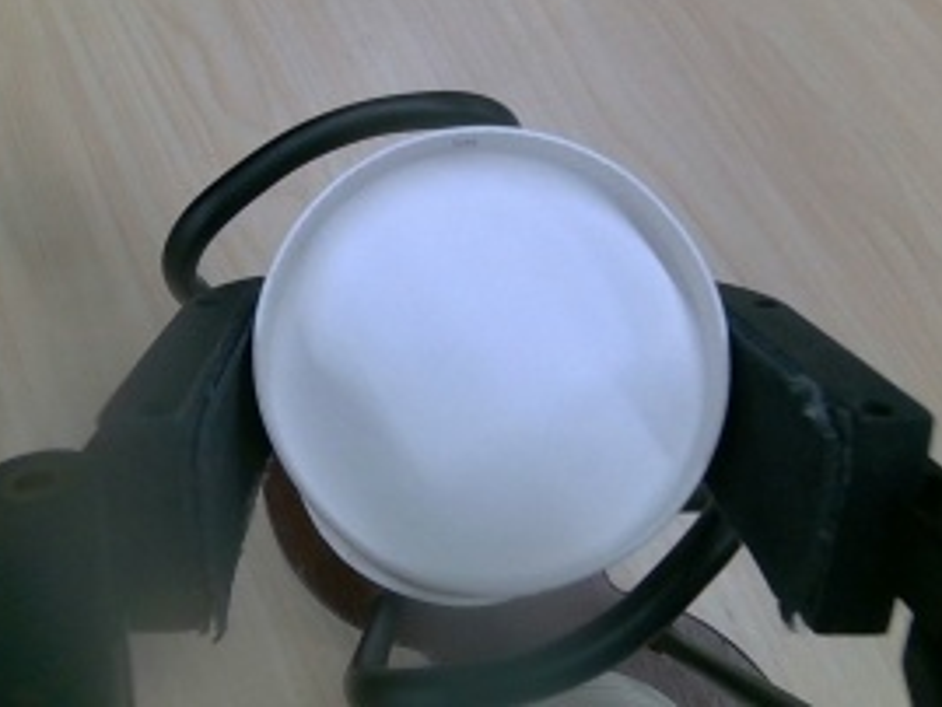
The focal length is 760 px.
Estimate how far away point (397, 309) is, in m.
0.084
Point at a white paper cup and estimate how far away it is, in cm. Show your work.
Position in the image: (495, 341)
Edges: (386, 150), (596, 569)
Size in the image = sqrt((596 - 386)**2 + (569 - 150)**2) = 469 px
Actual size ~ 5.0 cm
Depth = focal length * actual size / size in the image = 760 * 5.0 / 469 = 8.1 cm
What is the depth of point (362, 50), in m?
0.281
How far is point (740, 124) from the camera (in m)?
0.264
